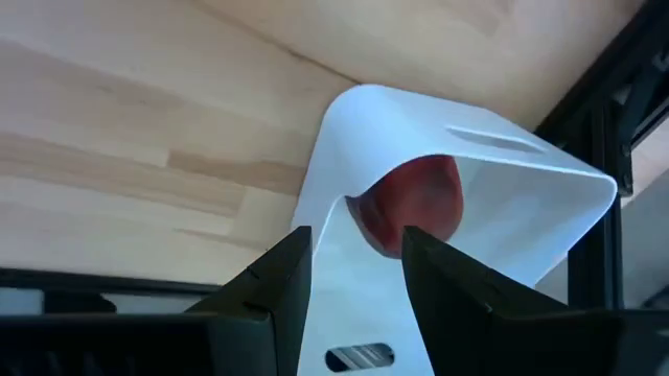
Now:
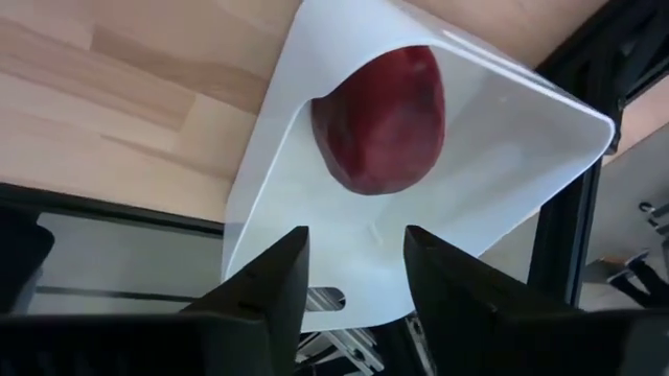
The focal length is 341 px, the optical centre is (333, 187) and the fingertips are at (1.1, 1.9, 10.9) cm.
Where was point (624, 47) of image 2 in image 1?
[619, 98]
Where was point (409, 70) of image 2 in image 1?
[424, 163]
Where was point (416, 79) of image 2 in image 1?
[431, 167]
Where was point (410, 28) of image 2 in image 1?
[420, 139]
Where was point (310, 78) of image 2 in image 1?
[342, 179]
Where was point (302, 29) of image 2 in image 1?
[330, 135]
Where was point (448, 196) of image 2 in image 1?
[477, 250]
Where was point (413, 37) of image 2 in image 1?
[424, 146]
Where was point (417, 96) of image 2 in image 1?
[433, 176]
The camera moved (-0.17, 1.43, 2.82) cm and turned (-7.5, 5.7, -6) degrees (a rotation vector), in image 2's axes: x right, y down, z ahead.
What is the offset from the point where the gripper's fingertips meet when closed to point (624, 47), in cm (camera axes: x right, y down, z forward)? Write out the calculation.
Match in image 1: (619, 98)
Lens distortion: small
Without the rotation = (619, 98) rotated by (7.5, -5.7, 6) degrees = (584, 85)
Disparity in x = 584 - 624 = -40 px
Pixels from centre = 584 - 333 = 251 px
Depth = (focal length * move right - pixels from centre * move ahead) / disparity = (341 * (-0.17) - 251 * 2.82) / (-40) = (-57.97 - 707.82) / (-40) = -765.79 / (-40) = 19.1 cm
Right of the camera ~ 16.5 cm
Down from the camera ~ -8.0 cm
Offset = (right, down, depth) - fingertips = (16.5, -8.0, 19.1) - (1.1, 1.9, 10.9) = (15.4, -9.9, 8.2) cm
Between the fingers? no
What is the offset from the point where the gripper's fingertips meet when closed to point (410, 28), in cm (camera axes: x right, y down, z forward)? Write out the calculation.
Match in image 1: (420, 139)
Lens distortion: small
Without the rotation = (420, 139) rotated by (7.5, -5.7, 6) degrees = (393, 102)
Disparity in y = 102 - 28 = 74 px
Pixels from centre = 102 - 187 = -85 px
Depth = (focal length * move down - pixels from centre * move ahead) / disparity = (341 * 1.43 - (-85) * 2.82) / 74 = (487.63 - (-239.7)) / 74 = 727.33 / 74 = 9.8 cm
Right of the camera = (x - centre x) * depth / focal length = (410 - 333) * 9.8 / 341 = 2.2 cm
Down from the camera = (y - centre y) * depth / focal length = (28 - 187) * 9.8 / 341 = -4.6 cm
Offset = (right, down, depth) - fingertips = (2.2, -4.6, 9.8) - (1.1, 1.9, 10.9) = (1.1, -6.5, -1.1) cm
Between the fingers? no
